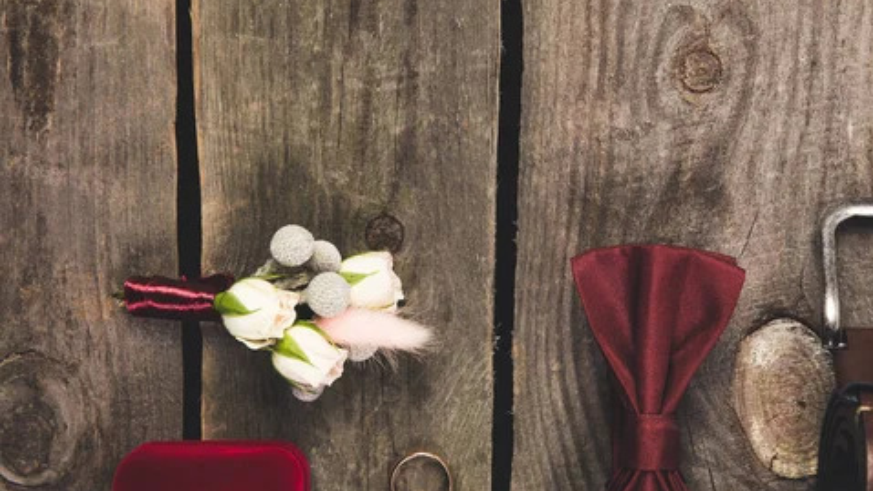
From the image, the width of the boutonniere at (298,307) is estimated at 0.052 m.
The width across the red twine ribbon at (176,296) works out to 0.012 m.
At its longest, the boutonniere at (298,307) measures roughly 0.097 m.
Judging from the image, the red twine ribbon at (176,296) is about 0.035 m long.
